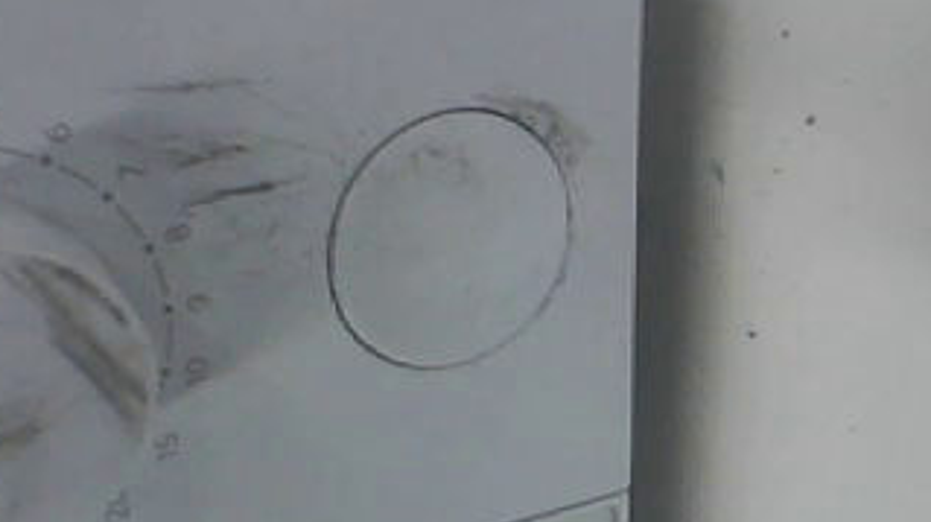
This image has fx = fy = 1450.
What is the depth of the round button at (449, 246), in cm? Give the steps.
Actual size ≈ 3.5 cm
Edges: (449, 112), (449, 368)
Apparent size = 368 − 112 = 256 px
Distance from the camera = focal length × actual size ÷ apparent size = 1450 × 3.5 ÷ 256 = 19.8 cm
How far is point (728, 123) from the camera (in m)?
0.208
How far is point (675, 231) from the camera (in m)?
0.225
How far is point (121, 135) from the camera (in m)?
0.168
